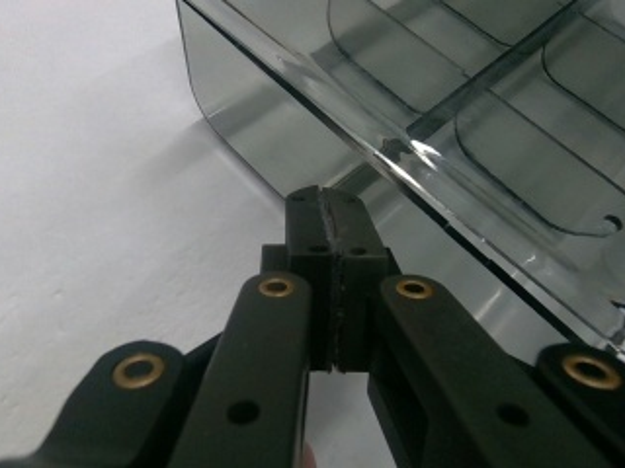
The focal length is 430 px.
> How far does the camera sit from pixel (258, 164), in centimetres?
13.1 cm.
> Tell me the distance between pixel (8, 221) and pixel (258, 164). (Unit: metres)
0.074 m.
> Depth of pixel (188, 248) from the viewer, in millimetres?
122 mm.
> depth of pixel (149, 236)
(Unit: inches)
4.8 in.
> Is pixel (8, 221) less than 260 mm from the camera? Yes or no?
Yes.
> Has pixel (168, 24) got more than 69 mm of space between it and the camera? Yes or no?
Yes.
